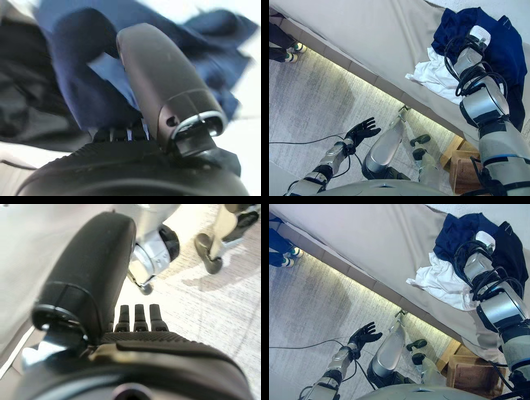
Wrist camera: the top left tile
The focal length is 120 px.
(1) I'd like the distance from the camera to point <211, 29>.
A: 15 cm B: 8 cm
Solution: A
